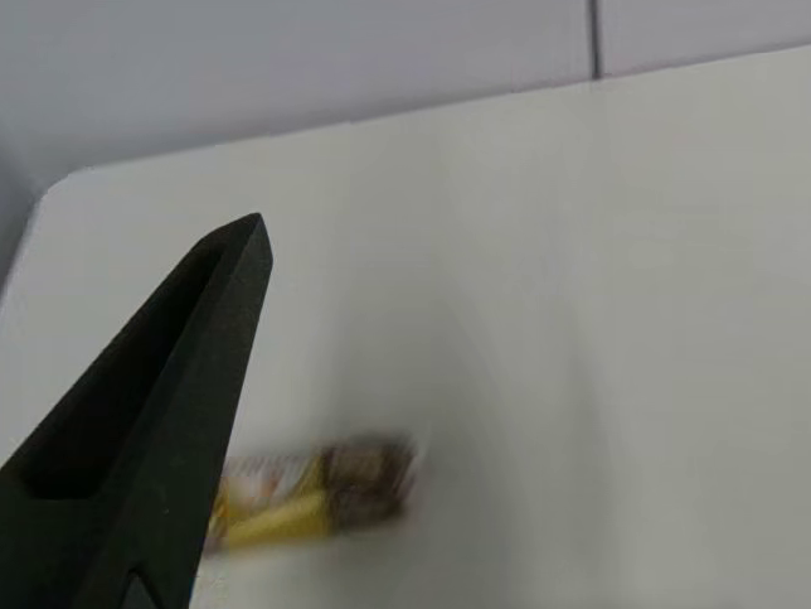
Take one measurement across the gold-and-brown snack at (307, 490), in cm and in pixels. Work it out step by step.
Real span ≈ 3.7 cm
Edges: (300, 454), (317, 539)
Apparent span = sqrt((317 - 300)^2 + (539 - 454)^2) = 87 px
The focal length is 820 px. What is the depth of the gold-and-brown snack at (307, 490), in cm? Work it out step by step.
Distance from the camera = focal length * real span / apparent span = 820 * 3.7 / 87 = 34.9 cm
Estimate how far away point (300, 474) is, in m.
0.34
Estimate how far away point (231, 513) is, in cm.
33.6
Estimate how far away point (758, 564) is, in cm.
32.4
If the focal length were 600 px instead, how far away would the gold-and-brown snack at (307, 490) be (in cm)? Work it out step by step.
Distance from the camera = focal length * real span / apparent span = 600 * 3.7 / 87 = 25.5 cm
